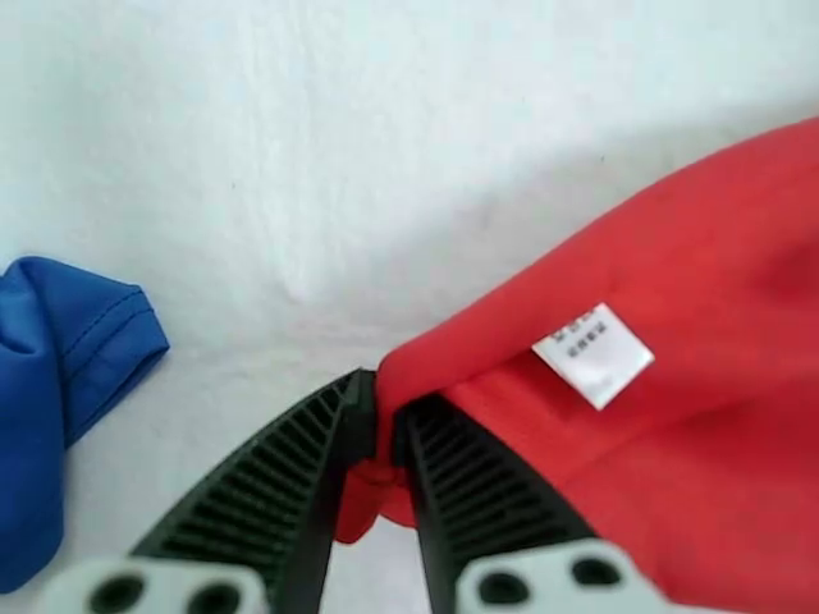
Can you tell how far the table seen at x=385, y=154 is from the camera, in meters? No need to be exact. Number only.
0.15
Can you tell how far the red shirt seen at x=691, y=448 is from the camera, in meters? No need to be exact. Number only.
0.13
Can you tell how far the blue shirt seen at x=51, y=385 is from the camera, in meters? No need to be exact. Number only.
0.14
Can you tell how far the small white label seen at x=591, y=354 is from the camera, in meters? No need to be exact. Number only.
0.13
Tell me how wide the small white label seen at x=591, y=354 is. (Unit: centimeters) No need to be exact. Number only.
2
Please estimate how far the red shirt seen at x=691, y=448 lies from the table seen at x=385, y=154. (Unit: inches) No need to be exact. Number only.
4
